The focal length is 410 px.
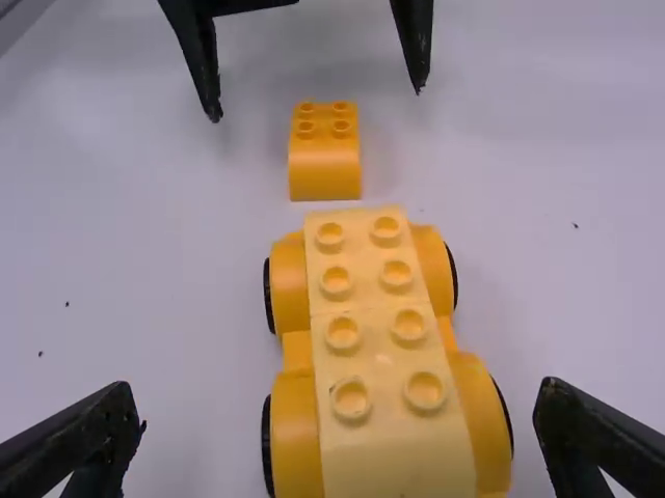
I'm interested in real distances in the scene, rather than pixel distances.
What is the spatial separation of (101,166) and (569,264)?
8.89 inches

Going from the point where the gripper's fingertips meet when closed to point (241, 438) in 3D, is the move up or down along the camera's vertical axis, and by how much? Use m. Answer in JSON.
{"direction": "down", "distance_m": 0.022}

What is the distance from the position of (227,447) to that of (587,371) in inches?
4.63

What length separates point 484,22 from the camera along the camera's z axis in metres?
0.30

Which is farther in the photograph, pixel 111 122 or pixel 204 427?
pixel 111 122

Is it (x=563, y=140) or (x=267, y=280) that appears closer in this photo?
(x=267, y=280)

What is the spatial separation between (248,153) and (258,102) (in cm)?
5.0

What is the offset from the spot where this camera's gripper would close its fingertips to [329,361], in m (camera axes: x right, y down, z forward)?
(-0.002, -0.009, 0.002)

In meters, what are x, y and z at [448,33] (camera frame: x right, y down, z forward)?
(0.083, -0.159, 0.292)

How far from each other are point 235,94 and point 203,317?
0.16 metres

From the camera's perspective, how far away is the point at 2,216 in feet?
0.62

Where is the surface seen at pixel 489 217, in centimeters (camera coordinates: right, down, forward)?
(6.8, -1.6, 17.7)

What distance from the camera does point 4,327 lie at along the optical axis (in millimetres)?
151

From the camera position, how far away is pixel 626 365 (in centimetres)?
13.3

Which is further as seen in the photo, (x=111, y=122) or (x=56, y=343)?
(x=111, y=122)

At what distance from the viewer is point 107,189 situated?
19.9cm

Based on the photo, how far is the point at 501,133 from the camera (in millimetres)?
215

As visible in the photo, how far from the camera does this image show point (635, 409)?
12.5cm

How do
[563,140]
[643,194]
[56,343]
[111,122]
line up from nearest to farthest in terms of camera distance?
[56,343]
[643,194]
[563,140]
[111,122]

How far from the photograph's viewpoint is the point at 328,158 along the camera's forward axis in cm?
17.8

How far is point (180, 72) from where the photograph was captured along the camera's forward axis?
272 millimetres

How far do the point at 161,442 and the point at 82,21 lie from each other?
0.36 m

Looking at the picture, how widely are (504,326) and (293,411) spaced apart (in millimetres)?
86

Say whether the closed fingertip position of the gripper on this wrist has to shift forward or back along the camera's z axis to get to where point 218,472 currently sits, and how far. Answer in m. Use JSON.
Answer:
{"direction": "forward", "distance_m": 0.023}

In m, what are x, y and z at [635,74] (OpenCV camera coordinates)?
(0.185, -0.111, 0.248)

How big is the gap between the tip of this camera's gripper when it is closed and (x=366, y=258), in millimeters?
40

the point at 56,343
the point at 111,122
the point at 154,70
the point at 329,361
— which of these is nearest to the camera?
the point at 329,361
